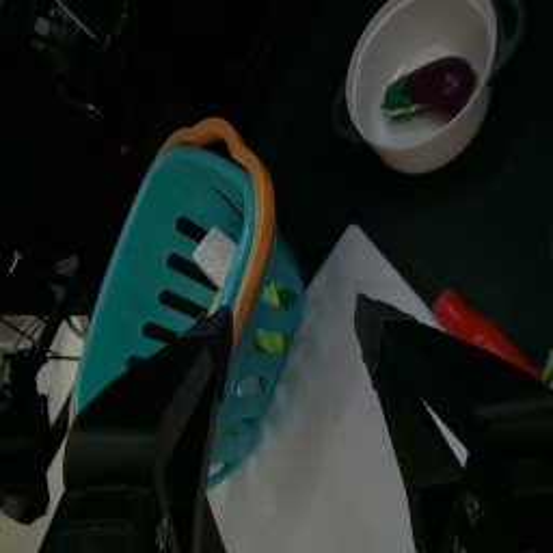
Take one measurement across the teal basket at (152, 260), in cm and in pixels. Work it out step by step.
Real size ≈ 17.9 cm
Edges: (112, 262), (292, 329)
Apparent size = sqrt((292 - 112)^2 + (329 - 262)^2) = 192 px
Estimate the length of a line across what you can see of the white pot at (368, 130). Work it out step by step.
Real size ≈ 11.4 cm
Edges: (358, 40), (488, 99)
Apparent size = sqrt((488 - 358)^2 + (99 - 40)^2) = 143 px
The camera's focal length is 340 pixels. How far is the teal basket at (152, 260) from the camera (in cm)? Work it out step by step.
Distance = focal length * real size / apparent size = 340 * 17.9 / 192 = 31.7 cm
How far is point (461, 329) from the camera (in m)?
0.24
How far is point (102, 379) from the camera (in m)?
0.35
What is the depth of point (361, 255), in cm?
31.8
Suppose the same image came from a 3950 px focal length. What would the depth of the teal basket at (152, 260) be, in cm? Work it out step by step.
Distance = focal length * real size / apparent size = 3950 * 17.9 / 192 = 368.3 cm
